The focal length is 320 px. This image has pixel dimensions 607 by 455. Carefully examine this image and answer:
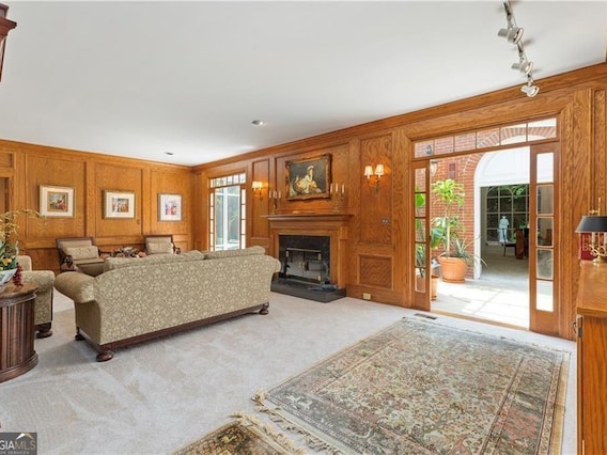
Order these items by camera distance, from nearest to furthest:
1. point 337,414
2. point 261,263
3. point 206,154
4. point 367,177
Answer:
point 337,414 < point 261,263 < point 367,177 < point 206,154

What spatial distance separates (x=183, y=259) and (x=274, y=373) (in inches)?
61.4

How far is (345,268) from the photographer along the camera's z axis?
532 centimetres

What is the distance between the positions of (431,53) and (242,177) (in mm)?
5311

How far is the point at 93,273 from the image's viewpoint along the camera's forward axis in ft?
9.79

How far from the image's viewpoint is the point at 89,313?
9.92 feet

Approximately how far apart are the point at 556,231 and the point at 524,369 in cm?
169

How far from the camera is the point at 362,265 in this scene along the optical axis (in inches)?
202

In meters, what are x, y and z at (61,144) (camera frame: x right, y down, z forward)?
(-4.83, -1.66, 6.42)

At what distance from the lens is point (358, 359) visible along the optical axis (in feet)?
9.17

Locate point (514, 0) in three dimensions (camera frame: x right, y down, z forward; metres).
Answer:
(1.48, -1.59, 2.18)

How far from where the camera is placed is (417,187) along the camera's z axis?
4.58 metres

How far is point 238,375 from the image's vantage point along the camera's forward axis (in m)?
2.55

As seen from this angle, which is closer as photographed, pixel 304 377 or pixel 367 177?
pixel 304 377

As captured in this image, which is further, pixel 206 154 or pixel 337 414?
pixel 206 154

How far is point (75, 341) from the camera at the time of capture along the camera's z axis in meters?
3.30

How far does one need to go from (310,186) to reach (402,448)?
4657 mm

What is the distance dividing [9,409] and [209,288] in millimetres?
1792

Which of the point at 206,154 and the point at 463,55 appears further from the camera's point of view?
the point at 206,154

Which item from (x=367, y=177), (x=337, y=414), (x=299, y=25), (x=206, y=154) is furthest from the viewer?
(x=206, y=154)

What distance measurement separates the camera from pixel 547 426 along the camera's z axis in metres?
1.86

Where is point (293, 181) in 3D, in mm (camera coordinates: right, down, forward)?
(-195, -915, 6202)

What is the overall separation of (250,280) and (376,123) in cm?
304
